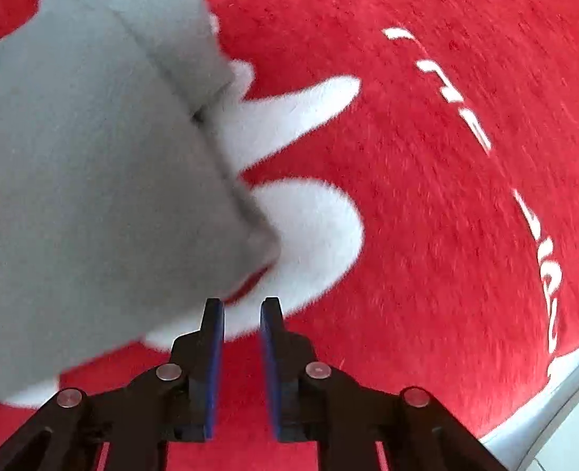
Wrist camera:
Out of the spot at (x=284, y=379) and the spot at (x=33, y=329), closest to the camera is the spot at (x=284, y=379).
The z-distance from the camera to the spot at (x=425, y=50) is 16.4 cm.
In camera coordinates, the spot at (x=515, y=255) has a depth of 16.2 cm.
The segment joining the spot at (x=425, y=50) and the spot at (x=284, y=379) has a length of 19.3 cm.
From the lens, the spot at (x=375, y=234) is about 16.5 cm away.
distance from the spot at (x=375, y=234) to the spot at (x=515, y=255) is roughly 9.5 cm
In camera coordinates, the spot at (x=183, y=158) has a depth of 15.8 cm.
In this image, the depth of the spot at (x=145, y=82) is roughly 15.6 cm.
